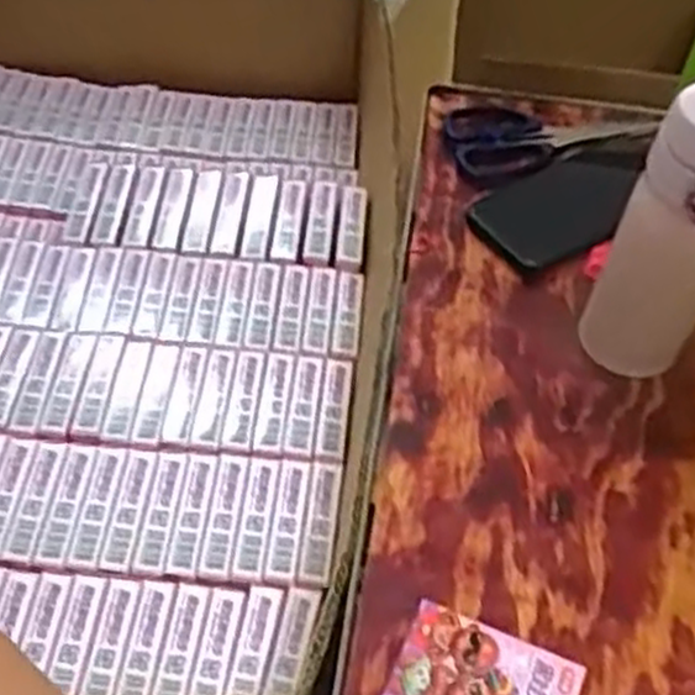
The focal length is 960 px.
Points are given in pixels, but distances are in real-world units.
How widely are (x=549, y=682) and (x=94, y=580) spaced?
282 mm

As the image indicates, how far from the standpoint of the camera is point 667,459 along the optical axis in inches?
23.69

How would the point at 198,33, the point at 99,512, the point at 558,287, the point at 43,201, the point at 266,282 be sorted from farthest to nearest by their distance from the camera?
the point at 198,33 > the point at 43,201 > the point at 266,282 > the point at 558,287 > the point at 99,512

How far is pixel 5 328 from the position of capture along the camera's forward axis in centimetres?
71.0

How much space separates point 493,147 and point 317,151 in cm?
21.9

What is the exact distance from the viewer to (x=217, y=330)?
718 millimetres

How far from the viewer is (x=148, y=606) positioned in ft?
1.900

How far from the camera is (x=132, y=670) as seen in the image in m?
0.551

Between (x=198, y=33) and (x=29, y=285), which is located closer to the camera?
(x=29, y=285)

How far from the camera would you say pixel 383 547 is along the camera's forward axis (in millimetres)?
558

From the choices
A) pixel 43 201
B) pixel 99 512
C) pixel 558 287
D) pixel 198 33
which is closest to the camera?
pixel 99 512

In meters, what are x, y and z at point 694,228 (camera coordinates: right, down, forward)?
(0.186, -0.063, 0.528)

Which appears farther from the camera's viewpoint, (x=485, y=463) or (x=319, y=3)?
(x=319, y=3)

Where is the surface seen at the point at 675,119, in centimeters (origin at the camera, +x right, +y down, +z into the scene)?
(17.0, -11.8, 51.3)

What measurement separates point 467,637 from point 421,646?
0.024m

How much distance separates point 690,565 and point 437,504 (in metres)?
0.150

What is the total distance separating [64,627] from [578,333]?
1.256ft

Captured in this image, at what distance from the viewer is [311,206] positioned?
0.796 meters

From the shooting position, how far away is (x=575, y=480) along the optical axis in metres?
0.591

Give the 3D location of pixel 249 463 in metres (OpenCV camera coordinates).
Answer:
(-0.066, 0.079, 0.647)

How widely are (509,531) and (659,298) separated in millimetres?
162

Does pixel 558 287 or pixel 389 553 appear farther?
pixel 558 287

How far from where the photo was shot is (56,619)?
571 mm
